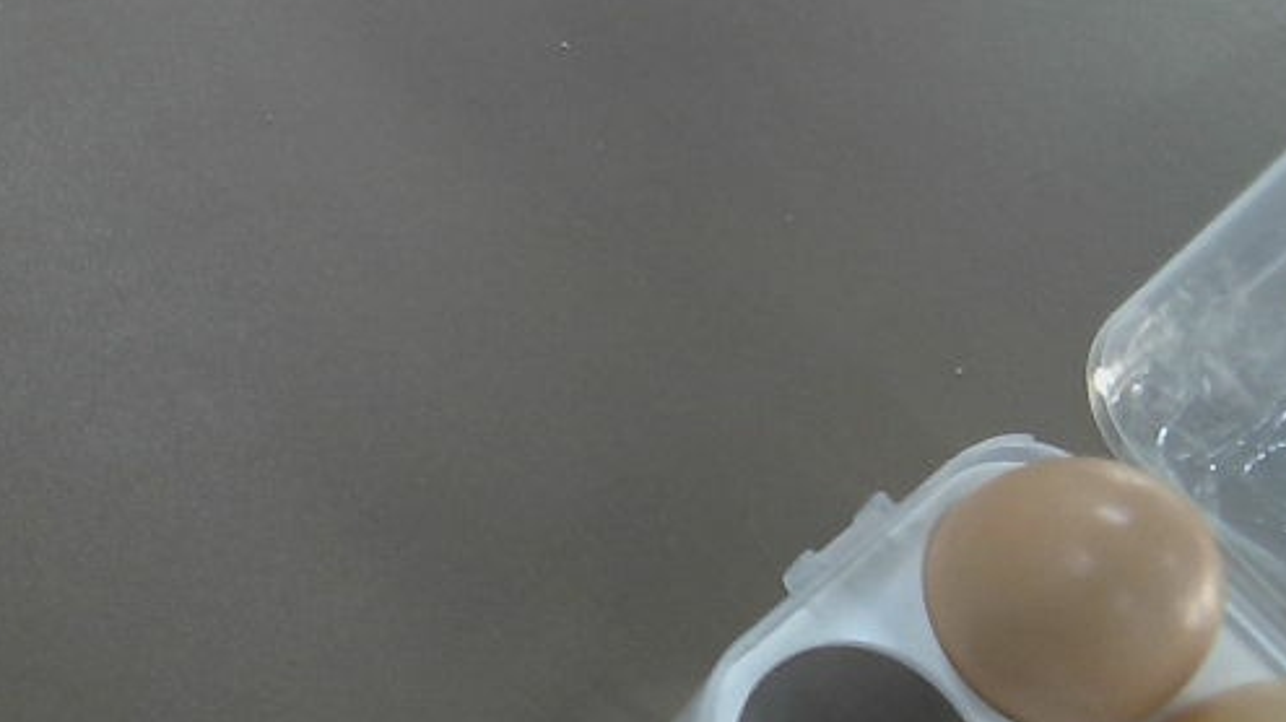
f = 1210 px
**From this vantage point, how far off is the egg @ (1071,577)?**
approximately 17.0 cm

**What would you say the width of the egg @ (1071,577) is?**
approximately 4.0 cm

